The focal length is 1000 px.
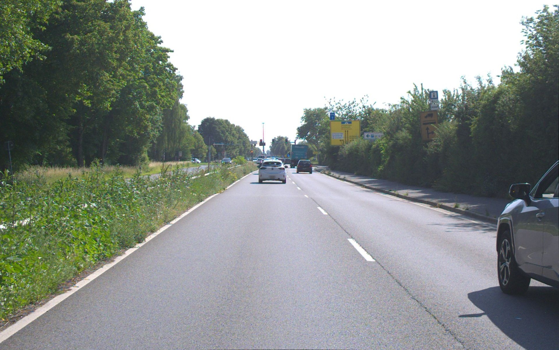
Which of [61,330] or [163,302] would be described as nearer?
[61,330]

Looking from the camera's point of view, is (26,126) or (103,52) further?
(26,126)

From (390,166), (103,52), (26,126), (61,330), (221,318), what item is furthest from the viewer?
(390,166)

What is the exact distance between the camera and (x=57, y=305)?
1009 centimetres

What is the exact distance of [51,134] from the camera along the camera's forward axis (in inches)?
2334

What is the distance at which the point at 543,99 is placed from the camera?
3004 centimetres

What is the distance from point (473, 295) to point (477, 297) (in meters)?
0.26

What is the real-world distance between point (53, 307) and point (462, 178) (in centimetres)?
3483

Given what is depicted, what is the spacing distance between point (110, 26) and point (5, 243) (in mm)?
47521

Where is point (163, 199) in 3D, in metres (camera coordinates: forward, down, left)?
(23.21, 0.65, 2.66)

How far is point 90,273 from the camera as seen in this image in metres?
12.7

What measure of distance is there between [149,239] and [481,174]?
25.1 m

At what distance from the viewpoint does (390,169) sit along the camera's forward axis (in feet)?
233

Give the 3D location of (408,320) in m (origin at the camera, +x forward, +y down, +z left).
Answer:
(9.36, 1.39, -1.23)

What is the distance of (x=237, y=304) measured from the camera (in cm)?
1029

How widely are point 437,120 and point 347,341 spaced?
144 ft

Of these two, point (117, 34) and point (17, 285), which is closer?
point (17, 285)

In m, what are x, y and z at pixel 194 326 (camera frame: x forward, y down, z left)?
(8.96, 1.38, 0.74)

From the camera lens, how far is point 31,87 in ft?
179

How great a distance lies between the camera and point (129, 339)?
8257mm

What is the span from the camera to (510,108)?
115 ft

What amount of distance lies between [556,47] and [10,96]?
34.8 metres

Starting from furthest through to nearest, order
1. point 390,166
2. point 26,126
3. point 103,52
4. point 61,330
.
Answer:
point 390,166, point 26,126, point 103,52, point 61,330
